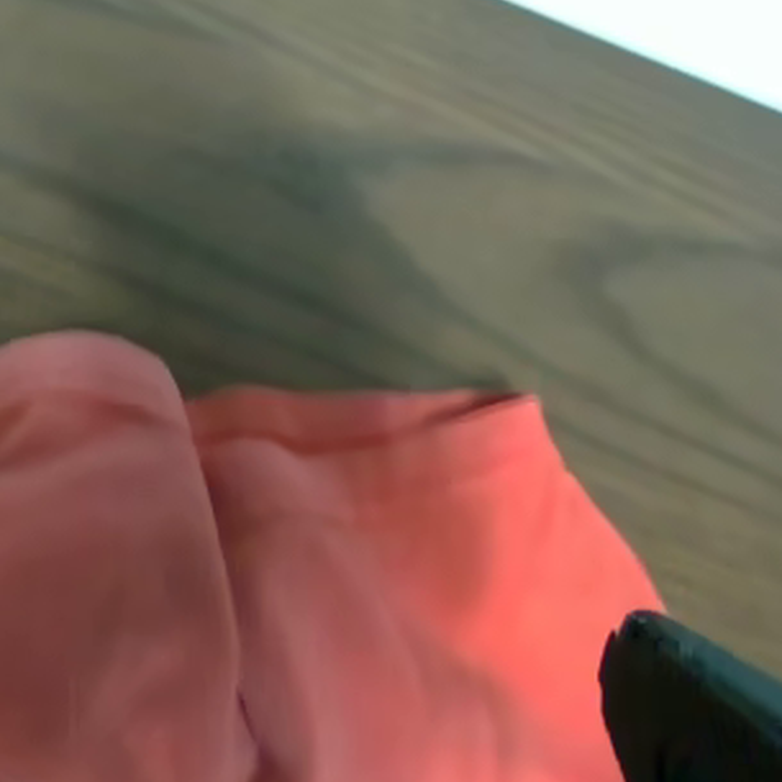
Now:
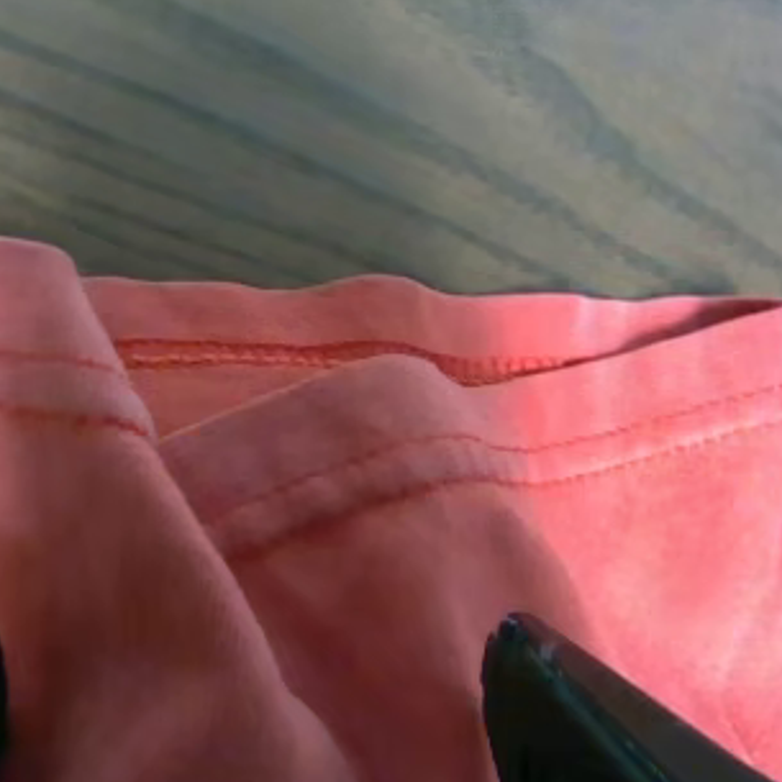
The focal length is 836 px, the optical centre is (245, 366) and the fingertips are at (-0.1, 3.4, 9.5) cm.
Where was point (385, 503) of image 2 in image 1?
[239, 542]
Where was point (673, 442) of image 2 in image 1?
[448, 491]
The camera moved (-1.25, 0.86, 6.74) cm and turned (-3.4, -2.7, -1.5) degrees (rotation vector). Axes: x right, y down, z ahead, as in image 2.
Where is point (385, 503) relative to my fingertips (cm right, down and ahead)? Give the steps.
In image 1: (239, 542)
Lens distortion: small
Corrected for the turn = (239, 542) rotated by (3.4, 2.7, 1.5) degrees = (274, 491)
Disparity in x = 274 - 385 = -111 px
Pixels from centre = 274 - 245 = 29 px
Depth = (focal length * move right - pixels from centre * move ahead) / disparity = (836 * (-1.25) - 29 * 6.74) / (-111) = (-1045 - 195.46) / (-111) = -1240.46 / (-111) = 11.2 cm
Right of the camera = (x - centre x) * depth / focal length = (385 - 245) * 11.2 / 836 = 1.9 cm
Down from the camera = (y - centre y) * depth / focal length = (503 - 366) * 11.2 / 836 = 1.8 cm
Offset = (right, down, depth) - fingertips = (1.9, 1.8, 11.2) - (-0.1, 3.4, 9.5) = (2.0, -1.6, 1.7) cm
Between the fingers? no
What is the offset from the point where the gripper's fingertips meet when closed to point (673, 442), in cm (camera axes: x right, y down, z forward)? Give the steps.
In image 1: (448, 491)
Lens distortion: small
Corrected for the turn = (448, 491) rotated by (3.4, 2.7, 1.5) degrees = (486, 448)
Disparity in x = 486 - 673 = -187 px
Pixels from centre = 486 - 245 = 241 px
Depth = (focal length * move right - pixels from centre * move ahead) / disparity = (836 * (-1.25) - 241 * 6.74) / (-187) = (-1045 - 1624.34) / (-187) = -2669.34 / (-187) = 14.3 cm
Right of the camera = (x - centre x) * depth / focal length = (673 - 245) * 14.3 / 836 = 7.3 cm
Down from the camera = (y - centre y) * depth / focal length = (442 - 366) * 14.3 / 836 = 1.3 cm
Offset = (right, down, depth) - fingertips = (7.3, 1.3, 14.3) - (-0.1, 3.4, 9.5) = (7.4, -2.1, 4.8) cm
Between the fingers? no
